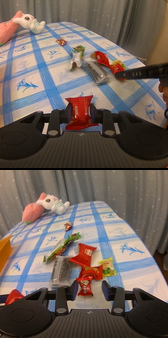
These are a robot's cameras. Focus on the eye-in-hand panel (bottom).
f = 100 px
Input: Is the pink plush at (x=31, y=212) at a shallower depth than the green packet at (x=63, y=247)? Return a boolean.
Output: false
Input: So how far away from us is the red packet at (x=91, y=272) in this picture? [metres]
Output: around 0.180 metres
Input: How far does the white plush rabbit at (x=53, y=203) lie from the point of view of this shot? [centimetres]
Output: around 49.0 centimetres
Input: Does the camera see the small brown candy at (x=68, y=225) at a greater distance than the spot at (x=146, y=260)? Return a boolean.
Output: true
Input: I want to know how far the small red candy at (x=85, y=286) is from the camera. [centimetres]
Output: around 16.0 centimetres
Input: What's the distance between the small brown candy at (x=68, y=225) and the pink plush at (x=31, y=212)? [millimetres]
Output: around 346 millimetres
